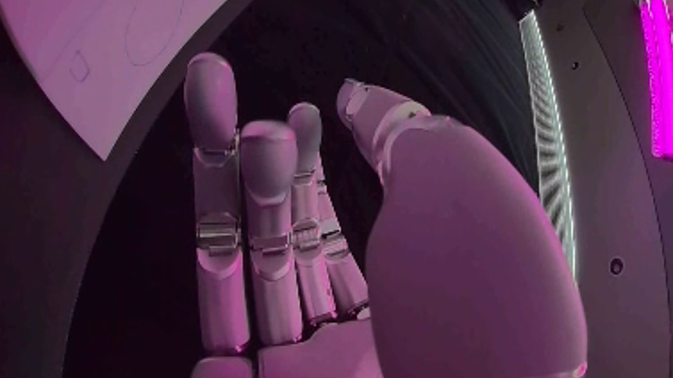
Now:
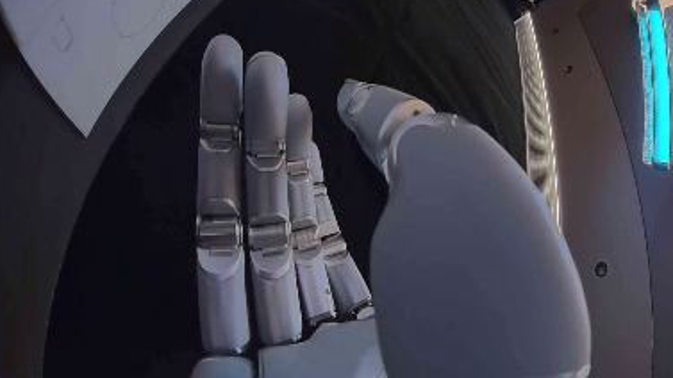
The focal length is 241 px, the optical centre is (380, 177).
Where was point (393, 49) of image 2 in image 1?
[399, 58]
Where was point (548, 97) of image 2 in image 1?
[556, 94]
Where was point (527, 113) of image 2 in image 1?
[535, 111]
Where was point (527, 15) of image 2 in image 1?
[531, 14]
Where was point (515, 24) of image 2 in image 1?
[519, 23]
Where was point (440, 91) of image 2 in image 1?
[445, 96]
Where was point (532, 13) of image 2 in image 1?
[536, 11]
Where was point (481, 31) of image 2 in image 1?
[485, 33]
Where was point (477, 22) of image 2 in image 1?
[481, 25]
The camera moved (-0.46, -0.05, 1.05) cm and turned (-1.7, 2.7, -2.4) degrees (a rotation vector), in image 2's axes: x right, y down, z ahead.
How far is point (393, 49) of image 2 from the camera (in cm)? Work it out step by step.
Match in image 1: (399, 58)
Lens distortion: too large to triangulate
Depth by eye ≈ 100.1 cm
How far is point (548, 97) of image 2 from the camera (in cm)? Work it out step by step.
Match in image 1: (556, 94)
Lens distortion: too large to triangulate
Depth by eye ≈ 175.9 cm
